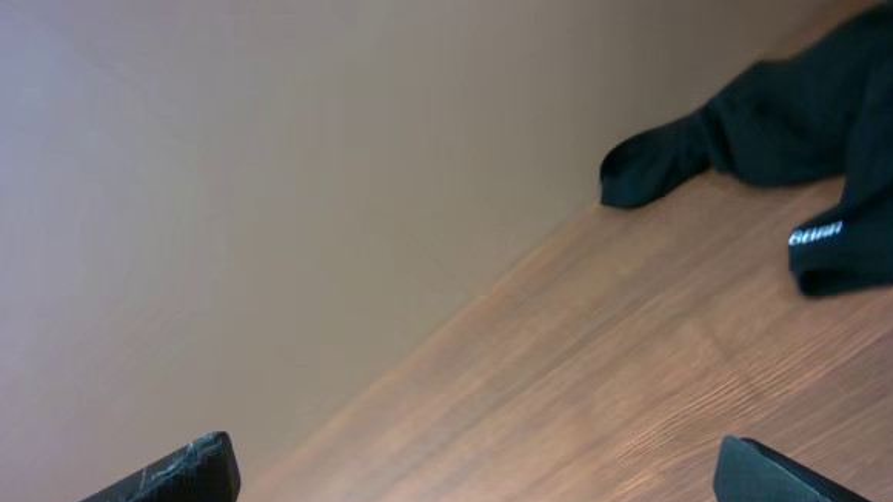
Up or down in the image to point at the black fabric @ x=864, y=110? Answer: up
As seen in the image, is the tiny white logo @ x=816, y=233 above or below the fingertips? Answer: above
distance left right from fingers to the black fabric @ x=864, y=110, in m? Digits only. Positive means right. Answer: 0.244
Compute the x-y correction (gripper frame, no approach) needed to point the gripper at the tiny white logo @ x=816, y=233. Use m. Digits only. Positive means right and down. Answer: 0.199, 0.031
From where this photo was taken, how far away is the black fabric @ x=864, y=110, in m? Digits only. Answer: 0.322
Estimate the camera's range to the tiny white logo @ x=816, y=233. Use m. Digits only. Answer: 0.302
